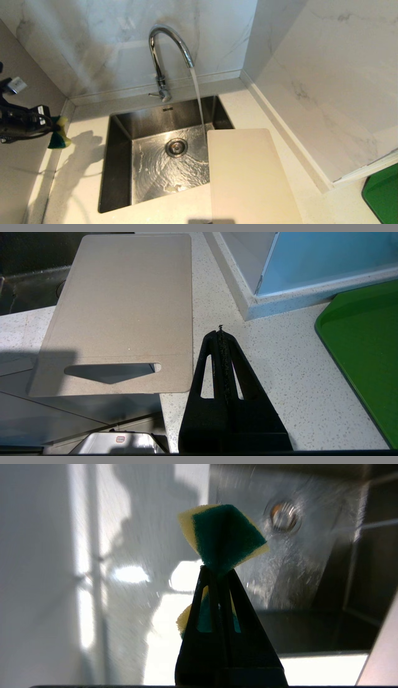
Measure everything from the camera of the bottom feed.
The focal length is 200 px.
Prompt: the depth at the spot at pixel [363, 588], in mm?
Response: 533

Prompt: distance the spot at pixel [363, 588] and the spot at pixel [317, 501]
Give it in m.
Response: 0.261

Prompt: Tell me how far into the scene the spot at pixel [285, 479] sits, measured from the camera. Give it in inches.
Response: 19.0

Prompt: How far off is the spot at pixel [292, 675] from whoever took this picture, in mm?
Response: 367

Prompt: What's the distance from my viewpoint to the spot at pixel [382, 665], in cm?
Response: 41.3

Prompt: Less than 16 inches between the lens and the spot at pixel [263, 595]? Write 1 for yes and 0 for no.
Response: 0

